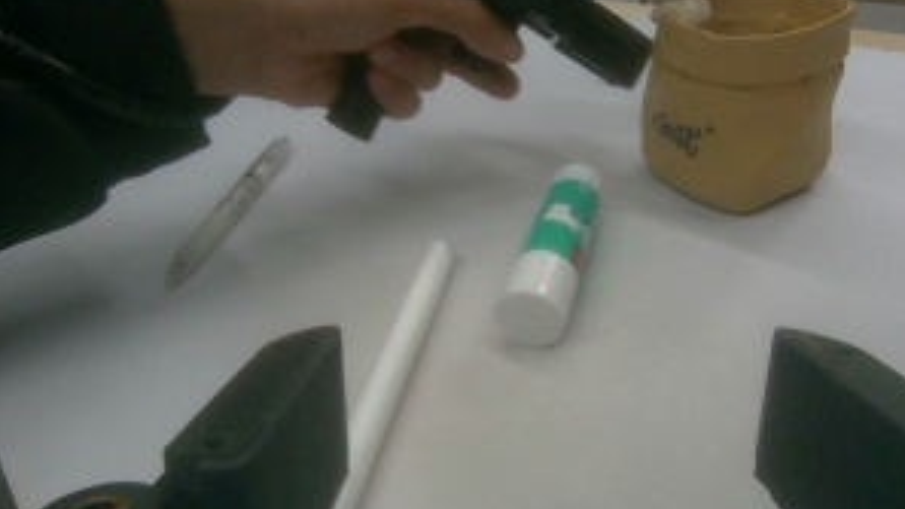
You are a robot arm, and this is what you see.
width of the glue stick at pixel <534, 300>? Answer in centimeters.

2.3 cm

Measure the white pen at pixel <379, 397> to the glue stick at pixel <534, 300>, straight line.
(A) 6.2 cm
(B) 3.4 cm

A

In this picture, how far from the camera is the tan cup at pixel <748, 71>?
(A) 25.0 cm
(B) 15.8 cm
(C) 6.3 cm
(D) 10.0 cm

A

